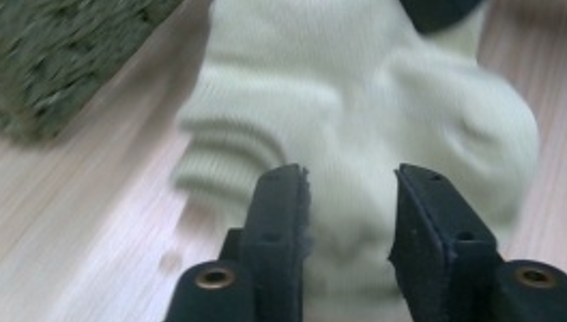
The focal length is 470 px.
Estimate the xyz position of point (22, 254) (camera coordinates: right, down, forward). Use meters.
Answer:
(-0.069, 0.025, 0.126)

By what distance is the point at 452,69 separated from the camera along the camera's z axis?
120mm

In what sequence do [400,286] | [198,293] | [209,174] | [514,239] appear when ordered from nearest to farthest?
[198,293], [400,286], [209,174], [514,239]

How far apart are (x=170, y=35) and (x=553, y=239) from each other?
151 mm

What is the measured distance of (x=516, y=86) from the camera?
18.6 centimetres

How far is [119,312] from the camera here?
0.121 metres

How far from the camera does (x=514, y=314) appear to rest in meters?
0.061

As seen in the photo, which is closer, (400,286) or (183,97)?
(400,286)

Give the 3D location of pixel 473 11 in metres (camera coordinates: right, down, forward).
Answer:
(0.050, -0.039, 0.122)

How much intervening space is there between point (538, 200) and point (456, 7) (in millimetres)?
80

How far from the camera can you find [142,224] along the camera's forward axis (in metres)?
0.135

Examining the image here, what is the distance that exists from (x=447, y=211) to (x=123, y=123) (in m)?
0.109

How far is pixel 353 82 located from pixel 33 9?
0.263 feet

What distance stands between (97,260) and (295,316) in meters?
0.077

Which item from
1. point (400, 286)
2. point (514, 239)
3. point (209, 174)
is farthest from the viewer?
point (514, 239)

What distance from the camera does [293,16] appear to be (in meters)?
0.106

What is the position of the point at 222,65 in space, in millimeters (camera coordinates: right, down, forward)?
(-14, -23, 112)

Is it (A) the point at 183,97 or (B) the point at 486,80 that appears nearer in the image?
(B) the point at 486,80

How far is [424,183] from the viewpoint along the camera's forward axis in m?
0.089

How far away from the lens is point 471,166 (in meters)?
0.098

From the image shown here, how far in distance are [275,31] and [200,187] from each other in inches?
1.72

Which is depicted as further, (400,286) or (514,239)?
(514,239)

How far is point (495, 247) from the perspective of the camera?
70 millimetres
